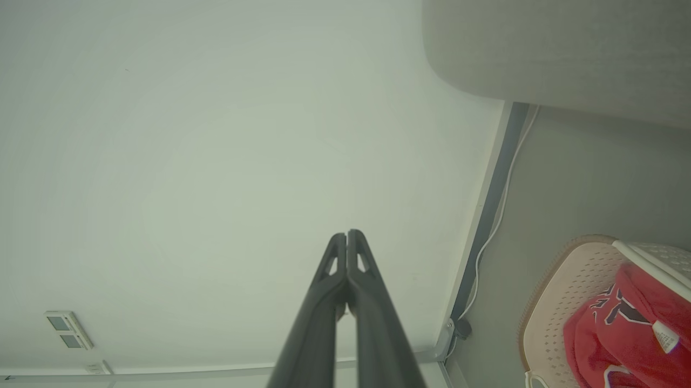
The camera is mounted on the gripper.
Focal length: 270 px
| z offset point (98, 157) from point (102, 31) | 0.106 meters. |
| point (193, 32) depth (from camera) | 0.502 meters. |
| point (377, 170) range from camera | 0.691 meters. |
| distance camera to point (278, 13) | 0.509 meters. |
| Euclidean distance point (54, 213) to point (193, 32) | 0.570 meters. |
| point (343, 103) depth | 0.604 meters. |
